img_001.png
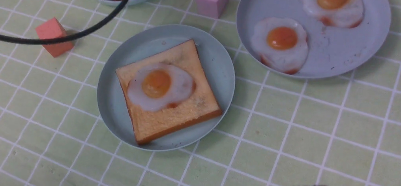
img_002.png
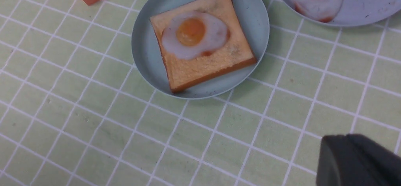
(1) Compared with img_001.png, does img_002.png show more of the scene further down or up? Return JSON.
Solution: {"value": "down"}
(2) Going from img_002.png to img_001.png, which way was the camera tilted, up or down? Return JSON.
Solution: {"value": "up"}
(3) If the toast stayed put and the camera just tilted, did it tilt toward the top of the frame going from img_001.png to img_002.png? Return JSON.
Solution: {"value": "no"}
